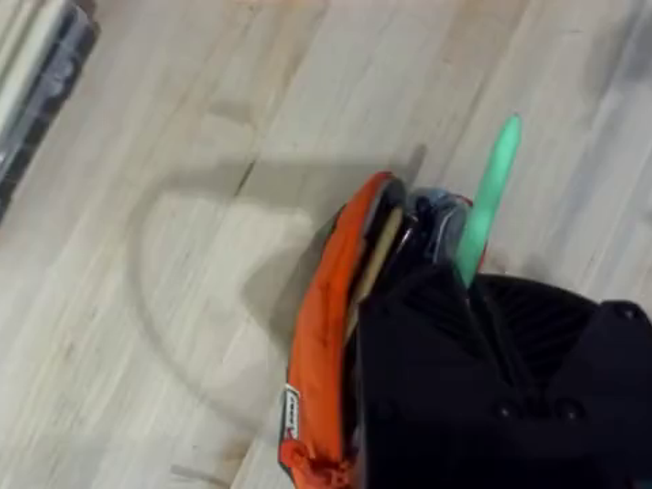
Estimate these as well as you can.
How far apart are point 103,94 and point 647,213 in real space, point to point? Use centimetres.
Approximately 43.9 cm.

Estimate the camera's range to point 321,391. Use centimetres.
Roughly 28.2 cm from the viewpoint.

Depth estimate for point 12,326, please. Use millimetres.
I'd estimate 358 mm.

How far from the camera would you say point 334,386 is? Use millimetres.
277 mm from the camera.

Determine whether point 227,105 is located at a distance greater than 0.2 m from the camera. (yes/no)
yes

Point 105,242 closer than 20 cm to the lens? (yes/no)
no

